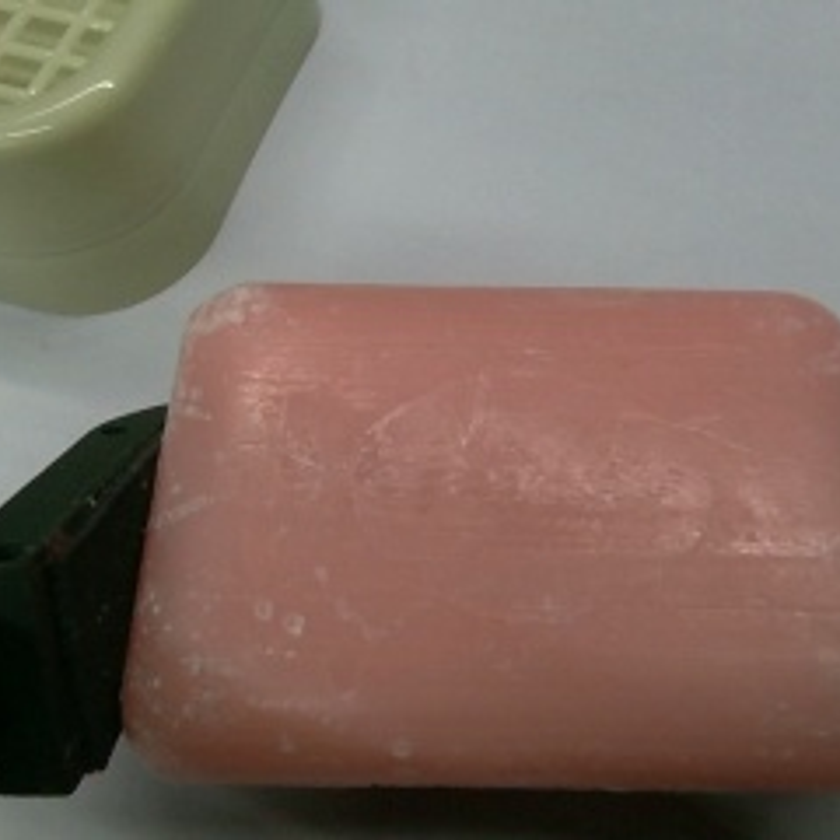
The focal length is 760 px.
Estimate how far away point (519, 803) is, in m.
0.09
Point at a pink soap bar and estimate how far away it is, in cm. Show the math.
Position in the image: (526, 568)
Opposite edges: (530, 786), (538, 293)
Apparent size = sqrt((538 - 530)**2 + (786 - 293)**2) = 493 px
Actual size ~ 4.7 cm
Depth = focal length * actual size / apparent size = 760 * 4.7 / 493 = 7.2 cm
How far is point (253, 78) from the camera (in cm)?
12.3
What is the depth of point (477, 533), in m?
0.07
